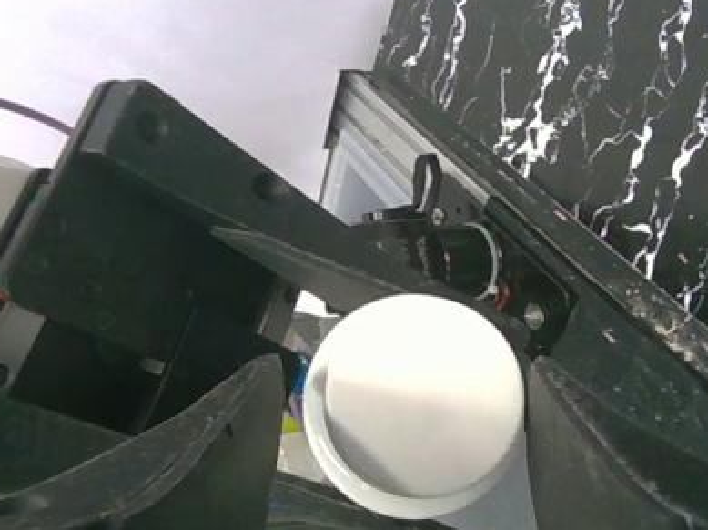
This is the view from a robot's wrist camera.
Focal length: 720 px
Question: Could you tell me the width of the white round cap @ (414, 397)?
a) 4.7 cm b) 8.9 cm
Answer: a) 4.7 cm

